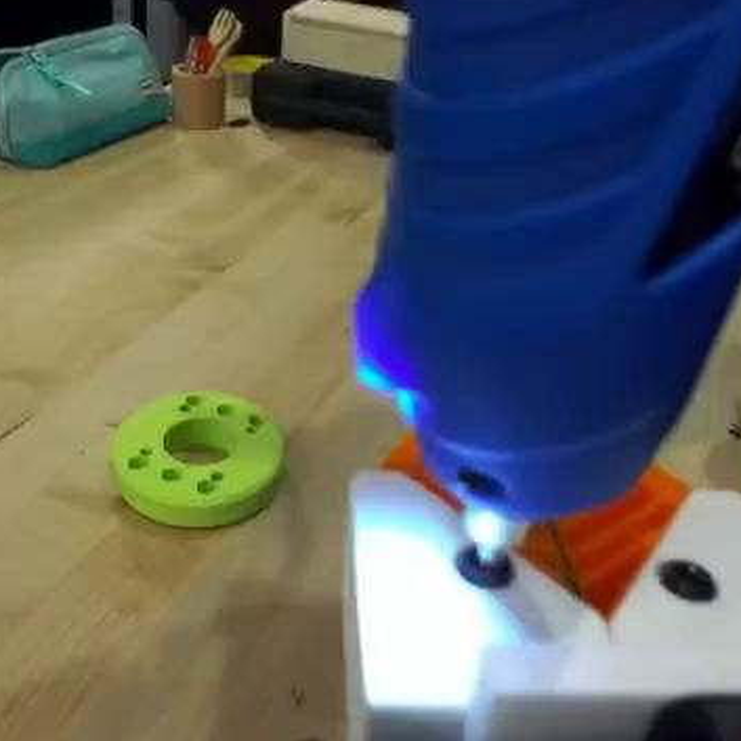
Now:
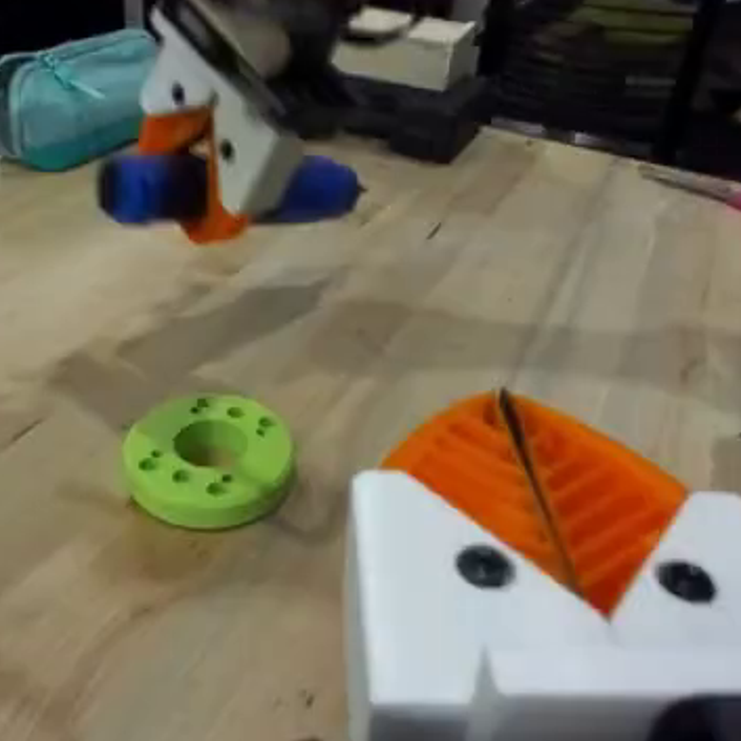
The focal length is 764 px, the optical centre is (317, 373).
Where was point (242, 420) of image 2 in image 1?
[231, 418]
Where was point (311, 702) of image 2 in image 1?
[301, 701]
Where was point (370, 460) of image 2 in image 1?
[362, 458]
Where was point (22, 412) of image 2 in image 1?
[9, 410]
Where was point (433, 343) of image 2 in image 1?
hidden
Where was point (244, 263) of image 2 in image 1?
[231, 262]
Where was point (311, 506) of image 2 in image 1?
[302, 504]
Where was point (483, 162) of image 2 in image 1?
hidden
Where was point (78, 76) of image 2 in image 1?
[65, 72]
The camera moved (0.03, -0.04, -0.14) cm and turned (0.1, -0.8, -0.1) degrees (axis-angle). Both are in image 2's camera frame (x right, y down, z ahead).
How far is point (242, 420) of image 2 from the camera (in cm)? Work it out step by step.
Same point in image 1: (231, 418)
Lens distortion: small
With the camera's turn undone = (231, 418) rotated by (-0.1, 0.8, 0.1) degrees = (242, 419)
Parallax in y = 419 - 420 = -1 px, too small to triangulate
Depth ≈ 41.1 cm
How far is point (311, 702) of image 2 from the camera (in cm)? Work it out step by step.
Same point in image 1: (301, 701)
Lens distortion: small
With the camera's turn undone = (301, 701) rotated by (-0.1, 0.8, 0.1) degrees = (311, 702)
Parallax in x = 311 - 311 = 0 px, too small to triangulate
Depth ≈ 30.3 cm
